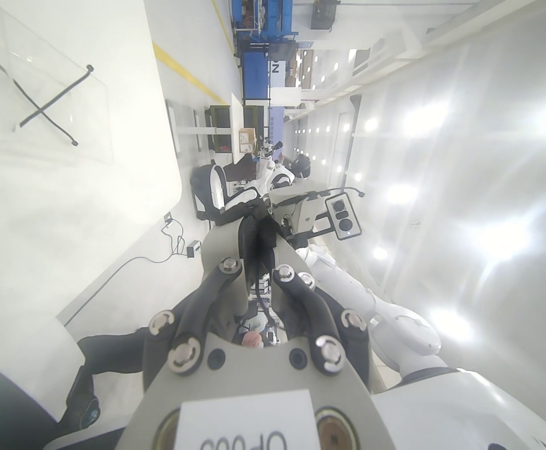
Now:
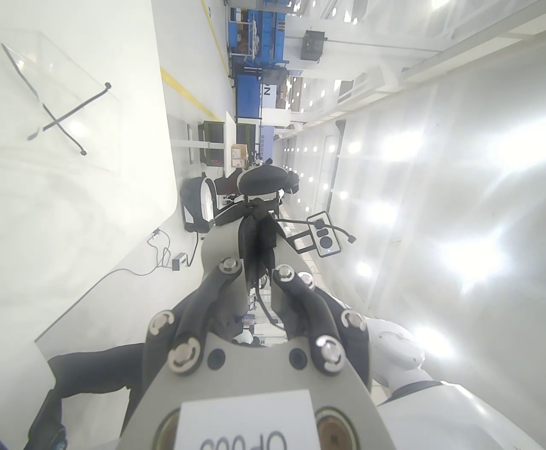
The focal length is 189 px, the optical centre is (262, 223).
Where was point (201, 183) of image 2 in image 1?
[211, 171]
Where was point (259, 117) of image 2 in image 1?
[268, 98]
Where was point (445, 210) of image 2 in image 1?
[471, 189]
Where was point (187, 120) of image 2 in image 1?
[194, 106]
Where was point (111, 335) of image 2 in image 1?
[134, 317]
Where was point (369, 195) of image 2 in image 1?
[386, 176]
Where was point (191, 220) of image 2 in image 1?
[202, 209]
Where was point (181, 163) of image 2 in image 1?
[189, 151]
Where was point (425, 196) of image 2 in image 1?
[449, 174]
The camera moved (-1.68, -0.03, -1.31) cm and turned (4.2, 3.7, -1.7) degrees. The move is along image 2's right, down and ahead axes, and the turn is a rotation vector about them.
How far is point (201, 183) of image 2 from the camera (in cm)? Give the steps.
Match in image 1: (211, 171)
Lens distortion: small
Without the rotation = (211, 171) rotated by (-4.2, -3.7, 1.7) degrees = (200, 183)
Parallax in x = 200 − 201 = -1 px, too small to triangulate
Depth by eye ≈ 217.8 cm
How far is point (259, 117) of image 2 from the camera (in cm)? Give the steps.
Match in image 1: (268, 98)
Lens distortion: small
Without the rotation = (268, 98) rotated by (-4.2, -3.7, 1.7) degrees = (259, 117)
Parallax in x = 259 − 259 = 0 px, too small to triangulate
Depth by eye ≈ 560.6 cm
